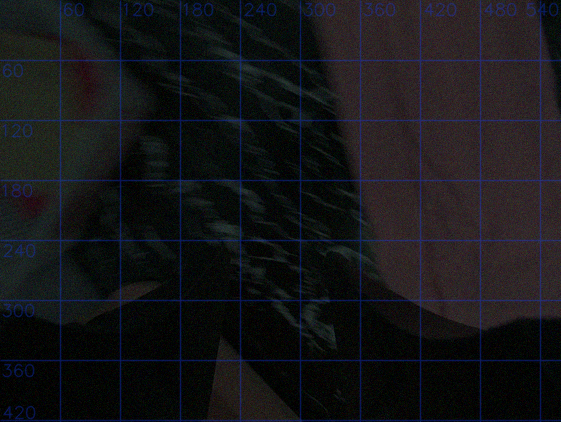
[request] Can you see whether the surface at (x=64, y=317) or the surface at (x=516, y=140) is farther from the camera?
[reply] the surface at (x=64, y=317)
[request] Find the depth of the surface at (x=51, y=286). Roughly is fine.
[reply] about 513 millimeters
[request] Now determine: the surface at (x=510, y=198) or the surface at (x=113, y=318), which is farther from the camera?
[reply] the surface at (x=510, y=198)
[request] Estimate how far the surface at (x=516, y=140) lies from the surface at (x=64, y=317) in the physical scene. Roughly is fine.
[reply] about 611 millimeters
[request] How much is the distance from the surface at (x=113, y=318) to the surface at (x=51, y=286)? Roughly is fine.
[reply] about 547 millimeters
